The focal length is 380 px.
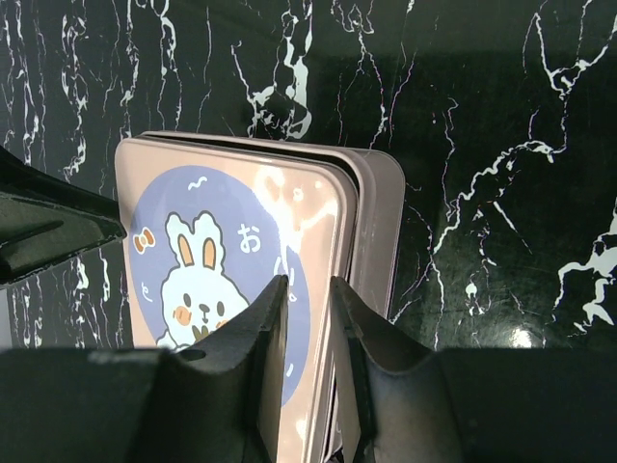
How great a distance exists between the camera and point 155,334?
0.276 meters

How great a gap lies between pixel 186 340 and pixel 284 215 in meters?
0.129

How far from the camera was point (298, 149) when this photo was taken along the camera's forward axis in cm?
19.3

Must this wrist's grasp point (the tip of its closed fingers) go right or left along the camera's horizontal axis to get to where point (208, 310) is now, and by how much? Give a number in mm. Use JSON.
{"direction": "left", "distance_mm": 63}

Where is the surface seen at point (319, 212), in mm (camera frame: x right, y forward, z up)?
(3, 176, 11)

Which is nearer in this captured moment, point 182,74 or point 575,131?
point 575,131

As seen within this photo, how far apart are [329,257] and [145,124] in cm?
25.5

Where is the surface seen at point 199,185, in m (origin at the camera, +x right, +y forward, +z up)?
(-0.065, 0.218, 0.029)

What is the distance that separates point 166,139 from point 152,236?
0.215ft

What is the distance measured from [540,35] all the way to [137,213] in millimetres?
253

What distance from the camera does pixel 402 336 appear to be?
0.288 feet

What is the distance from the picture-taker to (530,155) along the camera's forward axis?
0.605 ft

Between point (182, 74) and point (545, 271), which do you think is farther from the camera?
point (182, 74)

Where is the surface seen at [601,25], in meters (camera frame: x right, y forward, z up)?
(0.126, 0.163, 0.091)

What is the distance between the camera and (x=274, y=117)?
0.263 meters

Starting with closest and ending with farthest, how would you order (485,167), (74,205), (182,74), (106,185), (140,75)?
1. (485,167)
2. (74,205)
3. (182,74)
4. (140,75)
5. (106,185)

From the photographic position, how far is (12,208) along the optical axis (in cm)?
22.3

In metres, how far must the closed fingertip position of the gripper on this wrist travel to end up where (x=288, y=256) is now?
0.045

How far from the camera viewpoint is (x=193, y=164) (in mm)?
216

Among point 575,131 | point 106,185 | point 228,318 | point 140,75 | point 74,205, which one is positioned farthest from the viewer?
point 106,185

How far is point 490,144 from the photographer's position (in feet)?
0.635

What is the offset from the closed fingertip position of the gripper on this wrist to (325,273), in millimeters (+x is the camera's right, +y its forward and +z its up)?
(8, 32, 1)

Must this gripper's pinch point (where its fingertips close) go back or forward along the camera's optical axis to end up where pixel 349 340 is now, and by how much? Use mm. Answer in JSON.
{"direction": "back", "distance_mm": 58}

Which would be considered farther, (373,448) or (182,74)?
(182,74)

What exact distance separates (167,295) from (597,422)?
26.1 cm

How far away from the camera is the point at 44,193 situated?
25.5cm

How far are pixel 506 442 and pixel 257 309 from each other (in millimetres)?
84
